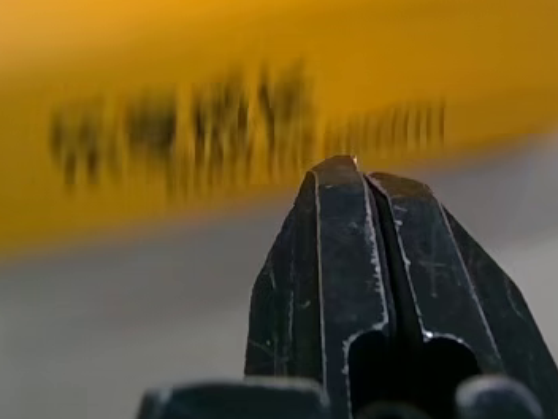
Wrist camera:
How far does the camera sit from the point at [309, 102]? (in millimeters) About 117 millimeters.
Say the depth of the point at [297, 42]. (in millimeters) About 109 millimeters.
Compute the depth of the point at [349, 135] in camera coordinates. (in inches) About 4.8 inches.
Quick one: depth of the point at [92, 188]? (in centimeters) About 12.3 centimeters.
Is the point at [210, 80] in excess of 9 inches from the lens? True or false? False.
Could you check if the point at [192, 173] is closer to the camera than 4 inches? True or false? False.
